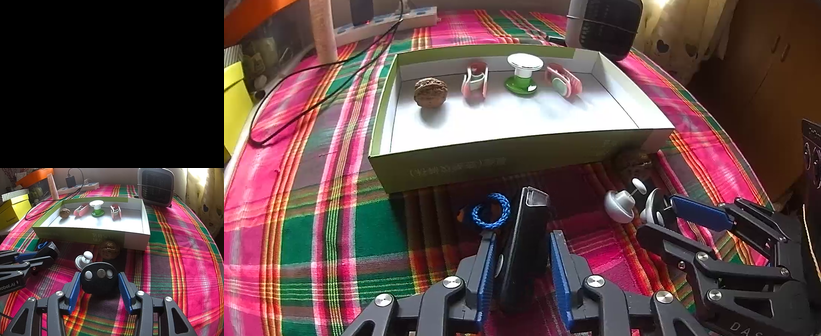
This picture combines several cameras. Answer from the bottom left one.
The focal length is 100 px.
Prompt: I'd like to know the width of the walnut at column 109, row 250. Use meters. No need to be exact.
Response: About 0.03 meters.

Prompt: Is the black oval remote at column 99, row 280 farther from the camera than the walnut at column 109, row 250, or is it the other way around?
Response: The walnut.

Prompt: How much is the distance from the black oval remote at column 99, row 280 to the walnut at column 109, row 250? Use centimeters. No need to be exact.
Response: About 4 centimeters.

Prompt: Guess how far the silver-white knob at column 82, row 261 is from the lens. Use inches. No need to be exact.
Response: About 5 inches.

